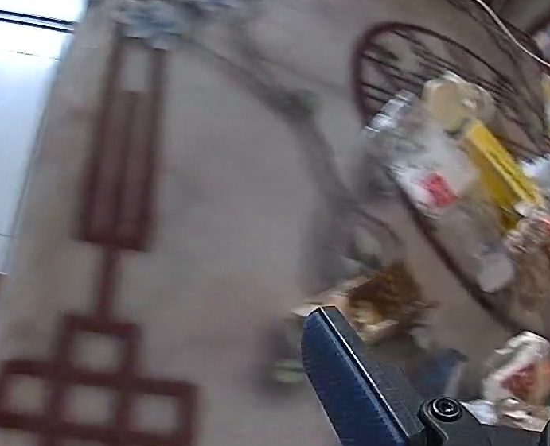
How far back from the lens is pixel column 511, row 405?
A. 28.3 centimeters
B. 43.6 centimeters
A. 28.3 centimeters
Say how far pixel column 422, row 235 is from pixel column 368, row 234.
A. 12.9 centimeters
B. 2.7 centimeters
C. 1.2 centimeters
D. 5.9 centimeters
D. 5.9 centimeters
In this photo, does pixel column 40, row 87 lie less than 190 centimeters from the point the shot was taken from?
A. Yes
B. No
A. Yes
